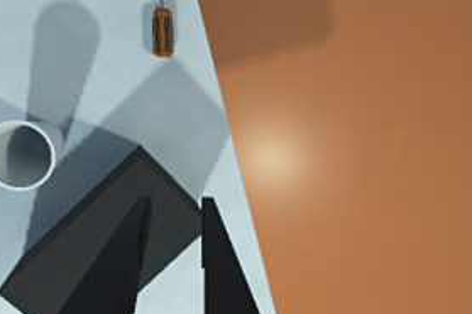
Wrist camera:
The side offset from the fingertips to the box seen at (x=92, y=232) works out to 10.2 cm left.
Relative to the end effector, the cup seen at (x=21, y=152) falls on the left.
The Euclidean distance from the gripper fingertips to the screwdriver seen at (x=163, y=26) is 34.2 cm.
